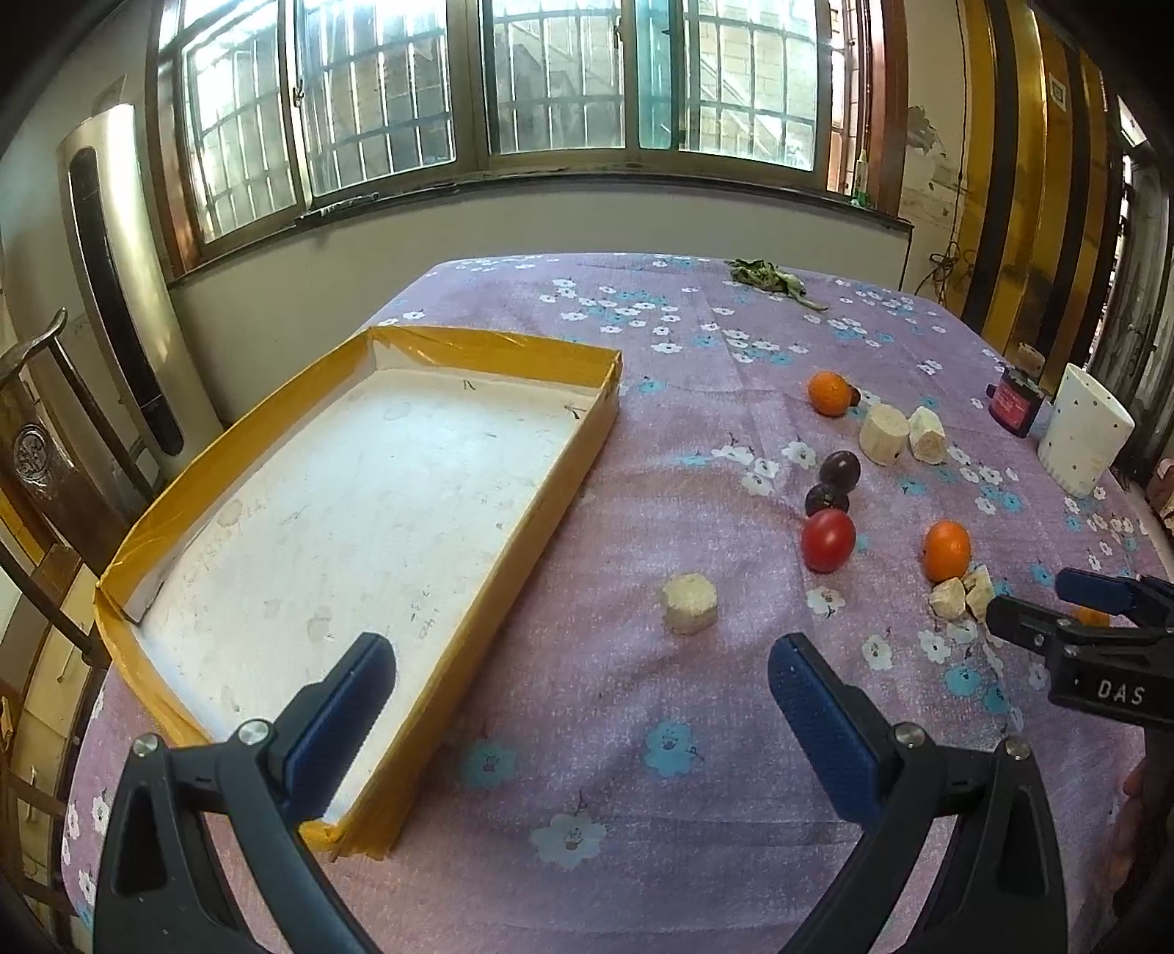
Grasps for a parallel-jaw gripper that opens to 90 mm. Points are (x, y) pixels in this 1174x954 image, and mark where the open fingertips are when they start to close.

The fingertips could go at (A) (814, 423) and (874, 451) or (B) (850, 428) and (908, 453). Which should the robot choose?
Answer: B

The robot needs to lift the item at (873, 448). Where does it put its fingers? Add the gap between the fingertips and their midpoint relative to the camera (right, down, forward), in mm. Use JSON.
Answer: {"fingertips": [[847, 426], [912, 461]], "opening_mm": 56, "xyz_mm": [215, -45, 270]}

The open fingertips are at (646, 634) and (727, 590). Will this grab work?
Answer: Yes

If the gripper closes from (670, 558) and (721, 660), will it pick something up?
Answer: Yes

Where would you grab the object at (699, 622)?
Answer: [[636, 595], [737, 623]]

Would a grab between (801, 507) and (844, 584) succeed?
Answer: No

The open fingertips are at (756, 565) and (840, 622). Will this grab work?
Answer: No

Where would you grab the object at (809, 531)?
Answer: [[783, 527], [862, 573]]

